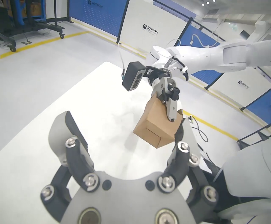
- I need to know if the spot at 226,154 is closer than 0.96 m to the camera. Yes or no?
- No.
- What's the z-distance of the carton at 156,125 from the camera? Roughly is fine.
- Around 0.2 m.
- the depth at the spot at 181,86? Roughly is fine.
- Around 2.5 m.
- distance from the carton at 156,125 to the spot at 76,7? Roughly is fine.
- Around 3.9 m.
- The spot at 223,88: how much farther than the spot at 76,7? Roughly is fine.
- Around 0.4 m.
- Let me know the depth of the spot at 82,99. Roughly is fine.
- Around 0.4 m.
- Need to know if the spot at 50,175 is further from the camera than the spot at 230,35. Yes or no?
- No.
